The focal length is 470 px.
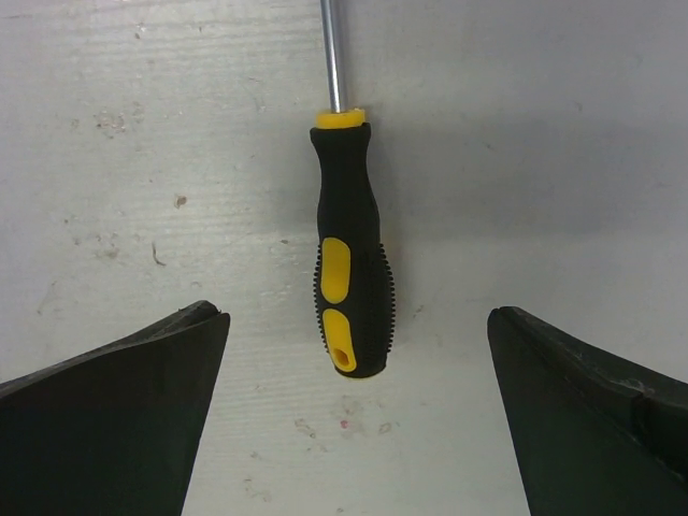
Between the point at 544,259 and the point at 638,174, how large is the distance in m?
0.046

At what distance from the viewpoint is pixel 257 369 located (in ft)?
0.721

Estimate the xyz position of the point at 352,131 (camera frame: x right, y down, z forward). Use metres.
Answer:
(0.003, -0.041, 0.153)

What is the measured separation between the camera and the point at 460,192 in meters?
0.175

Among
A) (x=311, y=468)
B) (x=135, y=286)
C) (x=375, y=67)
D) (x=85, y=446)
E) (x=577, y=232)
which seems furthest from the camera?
(x=311, y=468)

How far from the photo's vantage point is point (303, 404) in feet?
0.748

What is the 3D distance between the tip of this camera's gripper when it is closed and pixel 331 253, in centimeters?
2.6

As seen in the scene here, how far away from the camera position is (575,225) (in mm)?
177

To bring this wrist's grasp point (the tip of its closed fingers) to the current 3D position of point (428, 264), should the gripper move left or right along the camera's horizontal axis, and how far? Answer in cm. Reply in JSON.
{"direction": "right", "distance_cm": 3.1}

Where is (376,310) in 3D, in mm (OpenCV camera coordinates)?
(12, 19, 171)

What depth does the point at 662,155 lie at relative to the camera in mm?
163

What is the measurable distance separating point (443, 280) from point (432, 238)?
0.020m

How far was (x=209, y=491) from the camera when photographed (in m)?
0.262

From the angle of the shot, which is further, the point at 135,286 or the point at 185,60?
the point at 135,286

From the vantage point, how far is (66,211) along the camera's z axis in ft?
0.621

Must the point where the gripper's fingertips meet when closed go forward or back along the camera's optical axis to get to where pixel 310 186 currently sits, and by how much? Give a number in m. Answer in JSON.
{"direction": "forward", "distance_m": 0.029}

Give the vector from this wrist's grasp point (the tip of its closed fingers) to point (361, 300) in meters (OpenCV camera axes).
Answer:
(0.003, -0.003, 0.018)

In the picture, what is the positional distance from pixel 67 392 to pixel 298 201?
115mm

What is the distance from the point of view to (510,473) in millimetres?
241

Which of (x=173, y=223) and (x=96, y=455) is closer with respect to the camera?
(x=96, y=455)

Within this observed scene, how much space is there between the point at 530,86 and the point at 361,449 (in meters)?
0.187

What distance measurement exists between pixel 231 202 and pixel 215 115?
33 mm

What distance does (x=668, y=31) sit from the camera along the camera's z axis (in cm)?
14.6

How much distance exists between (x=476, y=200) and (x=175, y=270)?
0.126 meters

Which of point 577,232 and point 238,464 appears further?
point 238,464

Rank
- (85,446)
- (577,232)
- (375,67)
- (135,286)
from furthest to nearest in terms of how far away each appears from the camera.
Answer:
1. (135,286)
2. (577,232)
3. (375,67)
4. (85,446)

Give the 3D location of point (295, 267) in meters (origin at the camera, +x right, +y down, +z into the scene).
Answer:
(-0.020, 0.004, 0.194)
